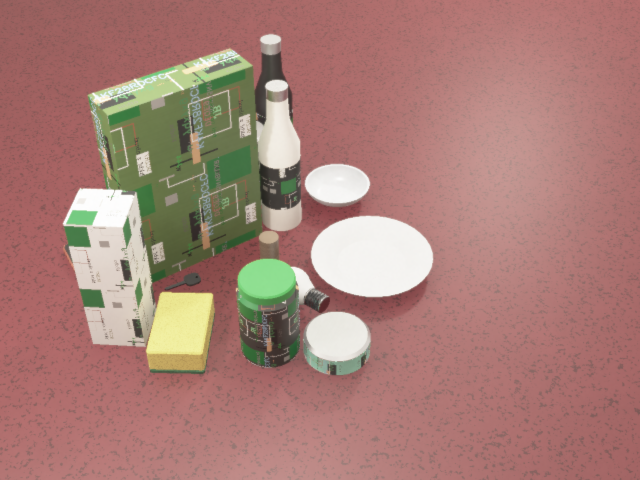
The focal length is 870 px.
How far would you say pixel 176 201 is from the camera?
45.71 inches

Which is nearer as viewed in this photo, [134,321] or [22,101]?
[134,321]

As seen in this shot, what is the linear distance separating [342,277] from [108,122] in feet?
1.271

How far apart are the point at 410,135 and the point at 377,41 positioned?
34.1 cm

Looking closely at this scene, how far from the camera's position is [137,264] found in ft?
3.504

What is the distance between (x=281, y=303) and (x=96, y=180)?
1.686 feet

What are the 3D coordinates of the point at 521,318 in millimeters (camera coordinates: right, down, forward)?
(270, 105, 1165)

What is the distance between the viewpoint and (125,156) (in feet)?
3.516

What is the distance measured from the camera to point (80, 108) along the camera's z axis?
156.4 centimetres

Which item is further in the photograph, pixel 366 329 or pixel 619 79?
pixel 619 79

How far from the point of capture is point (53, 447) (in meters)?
1.008

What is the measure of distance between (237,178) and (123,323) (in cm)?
25.5

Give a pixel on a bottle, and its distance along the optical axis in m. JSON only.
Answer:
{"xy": [279, 163], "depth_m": 1.223}

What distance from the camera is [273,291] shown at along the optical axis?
102.4 centimetres

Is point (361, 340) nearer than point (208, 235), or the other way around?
point (361, 340)

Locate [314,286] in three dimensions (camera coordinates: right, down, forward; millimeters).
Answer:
(-8, 65, 1212)

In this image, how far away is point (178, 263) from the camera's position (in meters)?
1.226

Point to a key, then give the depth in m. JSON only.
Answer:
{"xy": [188, 281], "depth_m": 1.215}

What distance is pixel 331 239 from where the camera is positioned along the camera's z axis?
4.161 feet
